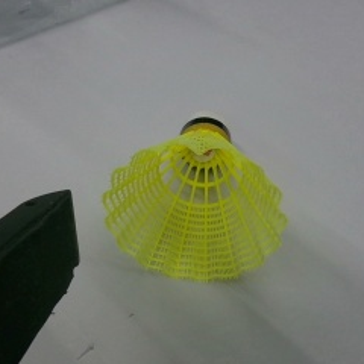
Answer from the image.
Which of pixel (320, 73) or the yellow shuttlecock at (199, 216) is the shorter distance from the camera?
The yellow shuttlecock at (199, 216) is closest.
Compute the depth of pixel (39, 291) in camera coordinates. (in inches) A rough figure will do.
Approximately 3 inches.
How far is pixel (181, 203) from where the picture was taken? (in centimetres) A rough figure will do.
Close to 16 centimetres.
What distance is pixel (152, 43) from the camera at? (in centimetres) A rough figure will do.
The depth is 25 centimetres.
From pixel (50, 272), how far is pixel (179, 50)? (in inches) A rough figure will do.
It's about 8 inches.
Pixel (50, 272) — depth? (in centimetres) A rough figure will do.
About 7 centimetres from the camera.
